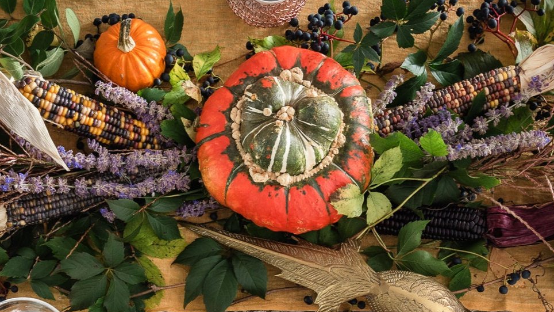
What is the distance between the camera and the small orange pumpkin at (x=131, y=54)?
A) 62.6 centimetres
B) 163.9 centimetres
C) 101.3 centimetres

C

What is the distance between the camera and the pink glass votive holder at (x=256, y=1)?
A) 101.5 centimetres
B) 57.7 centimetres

A

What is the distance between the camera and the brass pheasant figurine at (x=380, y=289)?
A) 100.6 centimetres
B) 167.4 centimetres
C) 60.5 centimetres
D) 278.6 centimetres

A

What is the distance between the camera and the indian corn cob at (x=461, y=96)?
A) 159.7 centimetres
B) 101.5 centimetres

B

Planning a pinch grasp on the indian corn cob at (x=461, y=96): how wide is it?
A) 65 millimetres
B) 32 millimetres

B

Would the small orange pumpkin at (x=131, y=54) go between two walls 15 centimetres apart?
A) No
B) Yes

B

